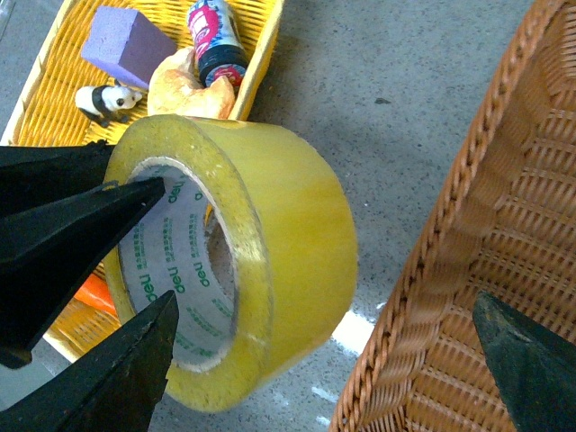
Prompt: Which one is more in the foreground, the tape at pixel column 270, row 225 or the surface at column 502, row 124? Answer skip if you can't see it.
Response: the tape at pixel column 270, row 225

